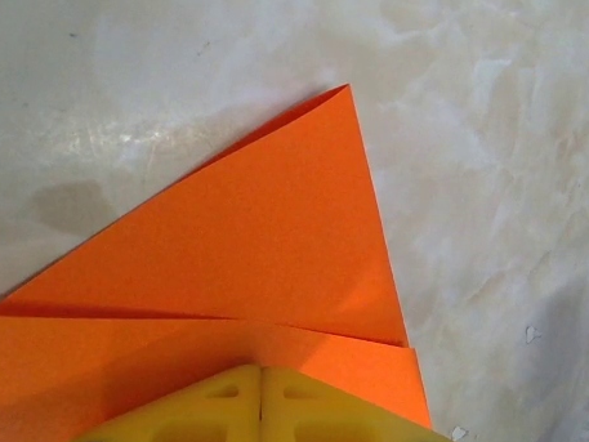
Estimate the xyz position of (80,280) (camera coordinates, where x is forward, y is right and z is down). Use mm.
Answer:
(67, -29, 8)

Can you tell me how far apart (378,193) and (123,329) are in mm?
63

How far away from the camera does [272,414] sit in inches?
2.87

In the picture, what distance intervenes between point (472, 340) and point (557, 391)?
3.80 inches

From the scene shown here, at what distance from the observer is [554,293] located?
7.96 inches

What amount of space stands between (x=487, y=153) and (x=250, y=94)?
0.09 metres

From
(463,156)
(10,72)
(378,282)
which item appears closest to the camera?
(10,72)

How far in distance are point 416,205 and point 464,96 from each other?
1.25 inches

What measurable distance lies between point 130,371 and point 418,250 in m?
0.08

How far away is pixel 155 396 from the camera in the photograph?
7.5 centimetres

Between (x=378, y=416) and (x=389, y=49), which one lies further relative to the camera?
(x=389, y=49)

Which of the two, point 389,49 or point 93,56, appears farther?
point 389,49

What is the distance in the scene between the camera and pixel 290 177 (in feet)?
0.29

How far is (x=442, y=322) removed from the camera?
5.63 inches

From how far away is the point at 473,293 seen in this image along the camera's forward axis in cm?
15.4

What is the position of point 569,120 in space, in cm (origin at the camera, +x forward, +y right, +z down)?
(18.2, 9.5, -3.5)

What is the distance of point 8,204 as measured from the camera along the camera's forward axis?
0.06m

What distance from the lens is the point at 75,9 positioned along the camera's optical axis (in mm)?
61

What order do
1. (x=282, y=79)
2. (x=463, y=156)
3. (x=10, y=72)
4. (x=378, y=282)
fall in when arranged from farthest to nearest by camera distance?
(x=463, y=156)
(x=378, y=282)
(x=282, y=79)
(x=10, y=72)

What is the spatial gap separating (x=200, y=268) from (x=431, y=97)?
72mm

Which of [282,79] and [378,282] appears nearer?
[282,79]

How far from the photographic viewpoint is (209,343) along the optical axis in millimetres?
81

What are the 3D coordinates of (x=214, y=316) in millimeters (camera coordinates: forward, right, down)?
(82, -13, 15)
